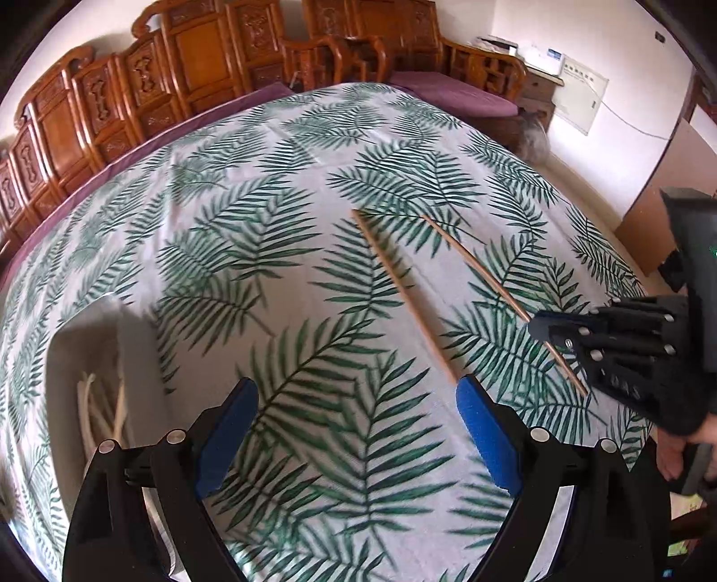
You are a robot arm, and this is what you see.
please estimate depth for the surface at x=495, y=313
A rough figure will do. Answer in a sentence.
The surface at x=495, y=313 sits about 0.20 m away.
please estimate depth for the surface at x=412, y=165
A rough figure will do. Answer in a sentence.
The surface at x=412, y=165 sits about 0.31 m away.
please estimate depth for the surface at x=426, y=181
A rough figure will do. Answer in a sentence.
The surface at x=426, y=181 sits about 0.29 m away.
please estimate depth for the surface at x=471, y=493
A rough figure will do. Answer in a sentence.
The surface at x=471, y=493 sits about 0.14 m away.
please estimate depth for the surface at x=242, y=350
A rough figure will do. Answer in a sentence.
The surface at x=242, y=350 sits about 0.19 m away.
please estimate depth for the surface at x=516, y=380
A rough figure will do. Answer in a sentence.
The surface at x=516, y=380 sits about 0.18 m away.
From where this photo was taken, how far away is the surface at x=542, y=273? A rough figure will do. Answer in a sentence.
Its depth is about 0.23 m.
